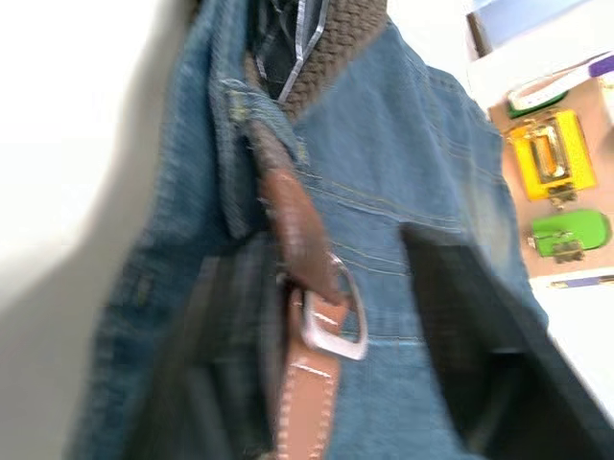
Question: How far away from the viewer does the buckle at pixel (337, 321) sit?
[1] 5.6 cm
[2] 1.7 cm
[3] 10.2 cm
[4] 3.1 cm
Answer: 3

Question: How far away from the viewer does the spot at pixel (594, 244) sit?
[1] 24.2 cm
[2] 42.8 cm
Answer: 2

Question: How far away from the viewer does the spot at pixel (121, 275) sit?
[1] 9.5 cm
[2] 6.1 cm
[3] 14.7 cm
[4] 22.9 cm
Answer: 1

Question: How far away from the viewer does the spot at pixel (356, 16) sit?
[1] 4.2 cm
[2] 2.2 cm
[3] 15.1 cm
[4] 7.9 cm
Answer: 3

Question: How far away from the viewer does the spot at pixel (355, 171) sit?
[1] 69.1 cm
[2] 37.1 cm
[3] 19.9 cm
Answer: 3

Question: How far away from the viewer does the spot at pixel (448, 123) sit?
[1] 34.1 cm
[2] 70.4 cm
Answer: 1

